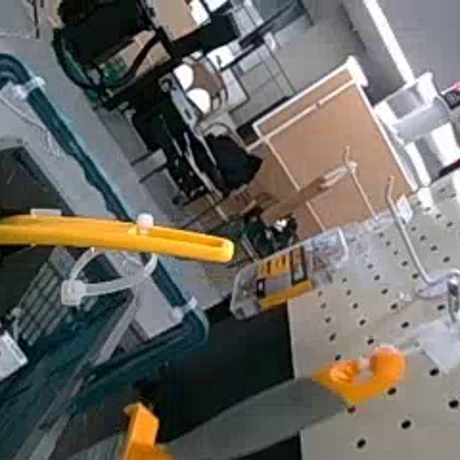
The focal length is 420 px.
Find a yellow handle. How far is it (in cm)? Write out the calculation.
Location: (338, 378)
Endpoints: (331, 388), (405, 362)
Span in pixels = sqrt((405 - 331)**2 + (388 - 362)**2) = 78 px
Actual span ~ 3.0 cm
Distance = focal length * actual span / span in pixels = 420 * 3.0 / 78 = 16.2 cm
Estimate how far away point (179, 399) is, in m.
0.56
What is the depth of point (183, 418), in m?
0.52
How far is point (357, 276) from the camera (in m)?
0.42
